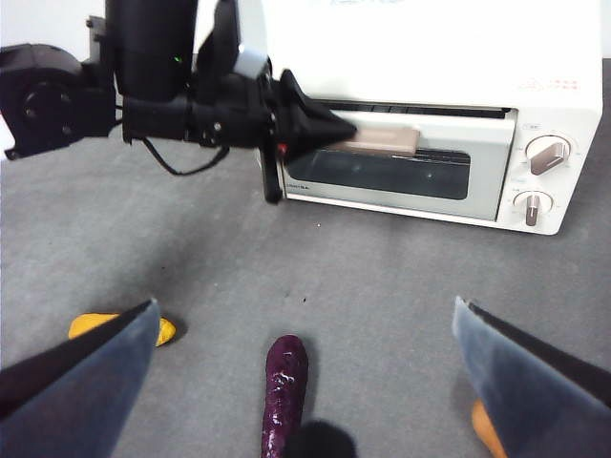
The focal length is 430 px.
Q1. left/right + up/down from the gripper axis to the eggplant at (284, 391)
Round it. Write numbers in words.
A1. three centimetres left, twenty-three centimetres down

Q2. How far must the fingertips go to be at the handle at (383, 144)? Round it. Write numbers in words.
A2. thirty centimetres

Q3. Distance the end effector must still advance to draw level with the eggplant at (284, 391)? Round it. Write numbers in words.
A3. twenty-two centimetres

